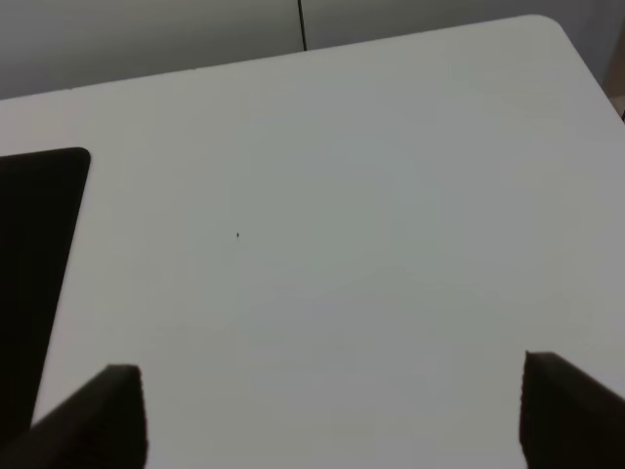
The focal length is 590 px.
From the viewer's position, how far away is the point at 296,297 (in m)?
0.456

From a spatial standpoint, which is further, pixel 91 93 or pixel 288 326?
pixel 91 93

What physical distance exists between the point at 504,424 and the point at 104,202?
0.382 metres

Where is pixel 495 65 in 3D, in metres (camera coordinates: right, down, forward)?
(0.182, -0.170, 0.585)

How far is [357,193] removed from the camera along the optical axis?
1.674ft

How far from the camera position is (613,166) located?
1.618 feet

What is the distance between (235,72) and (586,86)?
347mm

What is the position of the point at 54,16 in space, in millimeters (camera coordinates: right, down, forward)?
(-283, -245, 657)

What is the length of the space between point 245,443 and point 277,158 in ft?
0.852

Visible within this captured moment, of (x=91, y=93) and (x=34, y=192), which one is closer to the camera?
(x=34, y=192)

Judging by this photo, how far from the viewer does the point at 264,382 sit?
0.418 metres

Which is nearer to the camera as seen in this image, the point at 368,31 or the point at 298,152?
the point at 298,152

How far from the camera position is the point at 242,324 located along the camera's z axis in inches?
17.65

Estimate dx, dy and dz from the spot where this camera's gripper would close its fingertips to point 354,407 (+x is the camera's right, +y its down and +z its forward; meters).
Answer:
(0.025, 0.084, 0.279)

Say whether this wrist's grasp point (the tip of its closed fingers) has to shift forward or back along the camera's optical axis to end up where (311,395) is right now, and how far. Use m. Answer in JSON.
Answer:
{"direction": "forward", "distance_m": 0.289}

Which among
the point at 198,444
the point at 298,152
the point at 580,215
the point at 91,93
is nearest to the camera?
the point at 198,444

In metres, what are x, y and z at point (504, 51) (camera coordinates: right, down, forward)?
(0.195, -0.188, 0.597)

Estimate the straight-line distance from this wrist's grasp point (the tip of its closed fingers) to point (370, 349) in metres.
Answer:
0.309

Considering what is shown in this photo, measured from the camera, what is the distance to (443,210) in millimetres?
488

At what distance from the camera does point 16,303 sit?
482 millimetres

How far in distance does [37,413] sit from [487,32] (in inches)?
21.42

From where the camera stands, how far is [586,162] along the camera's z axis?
0.499 meters

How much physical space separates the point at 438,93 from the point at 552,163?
0.429ft

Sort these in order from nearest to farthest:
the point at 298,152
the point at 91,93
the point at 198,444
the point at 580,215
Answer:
the point at 198,444 → the point at 580,215 → the point at 298,152 → the point at 91,93

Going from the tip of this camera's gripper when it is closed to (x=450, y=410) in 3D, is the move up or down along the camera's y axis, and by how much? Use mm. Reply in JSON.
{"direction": "down", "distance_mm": 83}

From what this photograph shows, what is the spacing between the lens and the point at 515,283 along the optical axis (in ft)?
1.442

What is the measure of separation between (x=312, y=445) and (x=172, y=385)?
0.367ft
